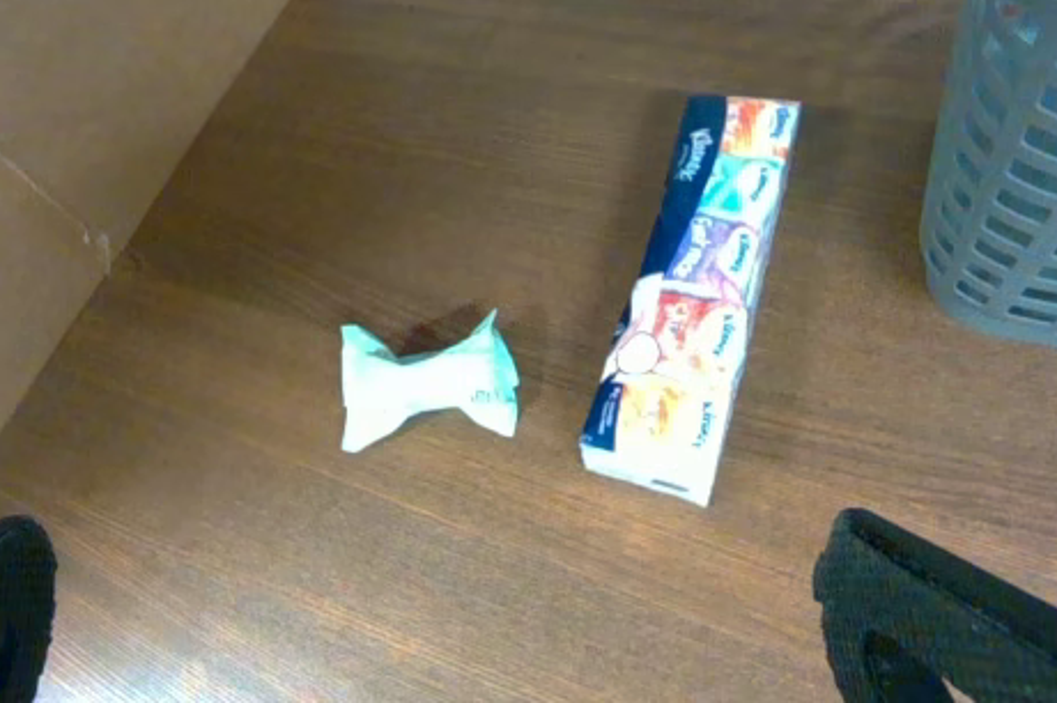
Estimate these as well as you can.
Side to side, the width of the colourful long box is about 67 mm.
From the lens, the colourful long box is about 423 mm away.
